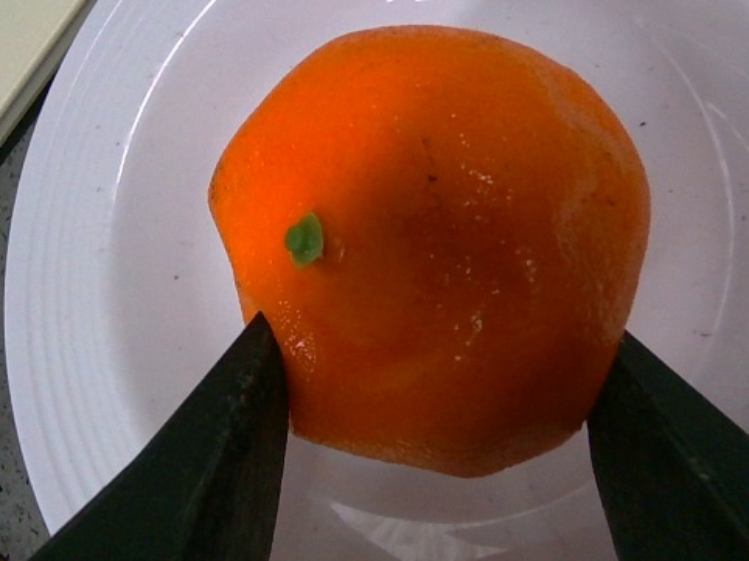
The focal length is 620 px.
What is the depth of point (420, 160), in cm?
7.8
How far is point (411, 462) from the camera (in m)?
0.084
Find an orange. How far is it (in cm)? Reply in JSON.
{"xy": [459, 182], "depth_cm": 7.7}
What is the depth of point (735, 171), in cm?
12.6
